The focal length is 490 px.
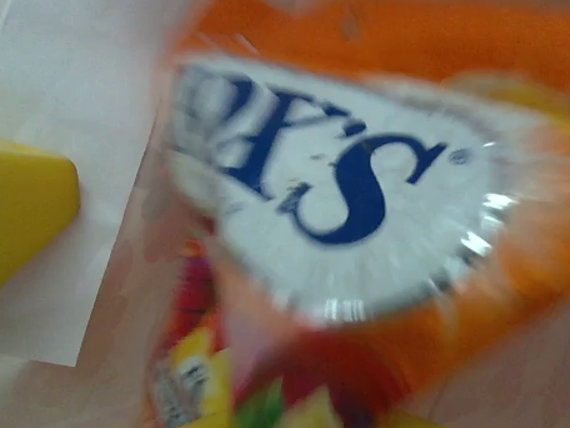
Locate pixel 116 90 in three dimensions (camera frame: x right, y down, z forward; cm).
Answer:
(-4.5, -3.3, 13.3)

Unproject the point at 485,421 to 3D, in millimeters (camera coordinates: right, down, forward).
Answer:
(118, 122, 277)

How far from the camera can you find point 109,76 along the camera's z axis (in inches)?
5.20

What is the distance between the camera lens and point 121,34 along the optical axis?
0.135m

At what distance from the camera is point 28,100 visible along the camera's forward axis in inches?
4.91

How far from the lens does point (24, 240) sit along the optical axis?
111mm

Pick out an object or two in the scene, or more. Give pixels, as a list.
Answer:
- orange-yellow packet [459, 49]

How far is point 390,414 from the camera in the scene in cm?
7.8

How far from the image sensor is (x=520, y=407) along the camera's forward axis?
271 mm

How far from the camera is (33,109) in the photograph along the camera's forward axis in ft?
0.411

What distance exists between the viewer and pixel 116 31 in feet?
0.442
